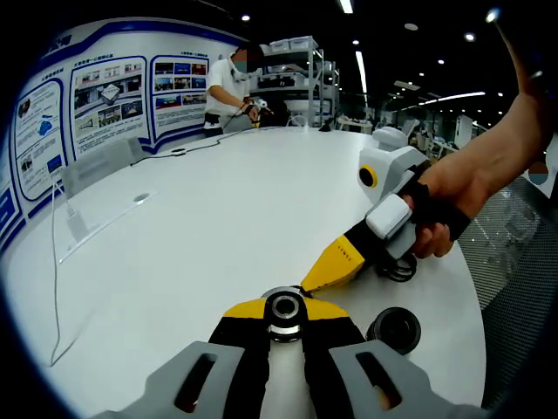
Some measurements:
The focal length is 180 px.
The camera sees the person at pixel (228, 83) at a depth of 110.8 centimeters.
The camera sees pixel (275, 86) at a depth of 203.0 centimeters.
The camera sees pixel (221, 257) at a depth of 18.8 centimeters.
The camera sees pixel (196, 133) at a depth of 220.3 centimeters.
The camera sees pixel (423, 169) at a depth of 13.9 centimeters.
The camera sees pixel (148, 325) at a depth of 10.8 centimeters.
